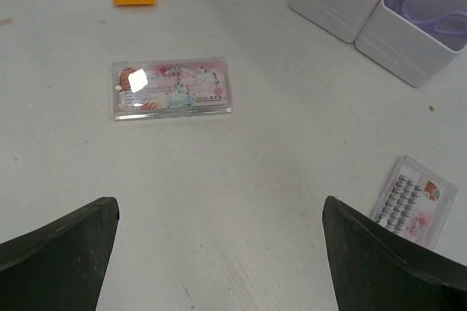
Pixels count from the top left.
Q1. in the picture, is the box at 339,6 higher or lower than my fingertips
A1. In the picture, the box at 339,6 appears higher than the fingertips.

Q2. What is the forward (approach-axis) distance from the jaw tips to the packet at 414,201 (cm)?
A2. 13.6cm.

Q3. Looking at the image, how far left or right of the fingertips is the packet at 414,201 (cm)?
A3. From here, 18.4cm right.

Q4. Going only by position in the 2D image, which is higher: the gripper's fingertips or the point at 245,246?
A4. In the 2D image, the gripper's fingertips appear higher than the point at 245,246.

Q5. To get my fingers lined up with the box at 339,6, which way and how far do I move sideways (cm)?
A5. Something like 11.4cm right.

